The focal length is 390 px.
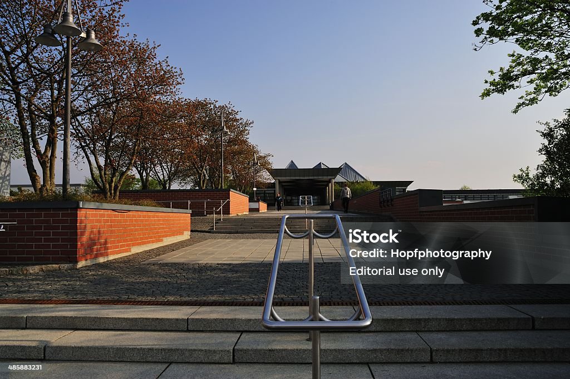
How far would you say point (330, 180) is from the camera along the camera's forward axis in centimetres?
5622

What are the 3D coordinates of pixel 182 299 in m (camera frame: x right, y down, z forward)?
(-1.42, 1.52, 5.37)

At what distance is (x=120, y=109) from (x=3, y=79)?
22.8ft

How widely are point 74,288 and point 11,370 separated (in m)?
2.43

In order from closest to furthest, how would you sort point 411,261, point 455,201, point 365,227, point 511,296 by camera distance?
point 511,296, point 411,261, point 365,227, point 455,201

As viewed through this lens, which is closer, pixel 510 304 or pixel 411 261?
pixel 510 304

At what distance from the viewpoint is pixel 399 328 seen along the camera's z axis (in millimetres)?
4371

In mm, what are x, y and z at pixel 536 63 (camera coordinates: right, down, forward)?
(5645, -2826, 8742)

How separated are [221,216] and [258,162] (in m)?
24.0

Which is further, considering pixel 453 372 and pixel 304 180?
pixel 304 180

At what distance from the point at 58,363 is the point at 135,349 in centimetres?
78

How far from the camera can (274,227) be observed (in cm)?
1870

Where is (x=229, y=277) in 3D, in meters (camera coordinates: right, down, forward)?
(-1.01, 1.60, 7.02)

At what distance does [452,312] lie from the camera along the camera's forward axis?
456 centimetres

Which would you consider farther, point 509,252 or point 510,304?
point 509,252

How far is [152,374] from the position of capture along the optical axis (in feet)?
12.0

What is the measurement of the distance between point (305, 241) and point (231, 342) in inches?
394

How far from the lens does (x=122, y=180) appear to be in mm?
19359

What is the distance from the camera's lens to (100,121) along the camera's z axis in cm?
1806

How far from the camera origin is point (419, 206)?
13.7 metres

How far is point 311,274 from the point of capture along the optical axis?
4.04m

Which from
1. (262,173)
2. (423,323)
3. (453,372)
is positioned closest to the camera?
(453,372)

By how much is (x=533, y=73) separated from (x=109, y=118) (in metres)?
18.2
